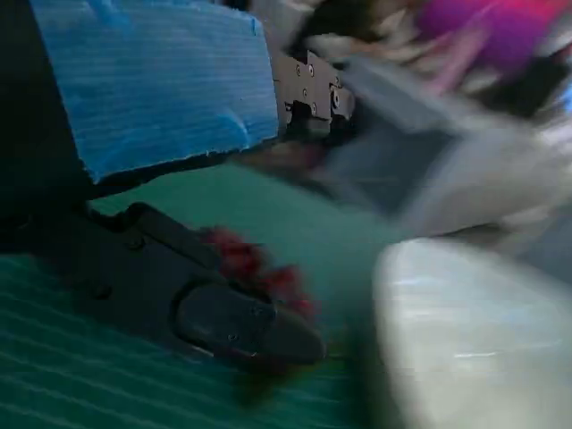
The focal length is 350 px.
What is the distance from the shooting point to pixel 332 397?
20.7 cm

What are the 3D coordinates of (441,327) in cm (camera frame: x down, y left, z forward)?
(9.4, -13.4, 29.6)

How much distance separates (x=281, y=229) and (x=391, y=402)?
0.600 feet

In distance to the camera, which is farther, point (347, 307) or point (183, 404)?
point (347, 307)

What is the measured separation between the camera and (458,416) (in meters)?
0.229

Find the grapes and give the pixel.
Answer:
[256, 266]

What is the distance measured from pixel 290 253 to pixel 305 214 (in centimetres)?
7.5

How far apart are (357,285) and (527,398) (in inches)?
6.01

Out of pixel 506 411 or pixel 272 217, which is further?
pixel 272 217

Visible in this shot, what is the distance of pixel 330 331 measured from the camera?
0.250 m

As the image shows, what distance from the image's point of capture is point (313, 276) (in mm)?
293

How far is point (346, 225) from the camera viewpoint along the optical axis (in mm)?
390

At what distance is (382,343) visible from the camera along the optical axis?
20.1 centimetres

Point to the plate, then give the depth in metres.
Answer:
[473,340], 0.297 metres

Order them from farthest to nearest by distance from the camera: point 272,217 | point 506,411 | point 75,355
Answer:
1. point 272,217
2. point 506,411
3. point 75,355

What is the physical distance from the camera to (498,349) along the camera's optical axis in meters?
0.301

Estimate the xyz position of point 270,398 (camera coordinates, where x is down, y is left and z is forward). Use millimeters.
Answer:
(99, 8, 191)

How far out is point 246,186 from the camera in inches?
14.64

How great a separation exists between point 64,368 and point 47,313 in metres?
0.034
